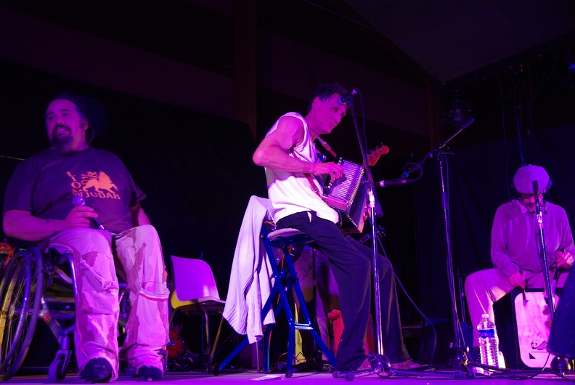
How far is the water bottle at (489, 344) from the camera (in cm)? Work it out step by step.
Edge pixels: (483, 313), (493, 367)
True size ≈ 27.9 cm
Apparent size = √((493 − 483)² + (367 − 313)²) = 55 px
Focal length ≈ 690 px
Depth = focal length × true size / apparent size = 690 × 27.9 / 55 = 350.0 cm
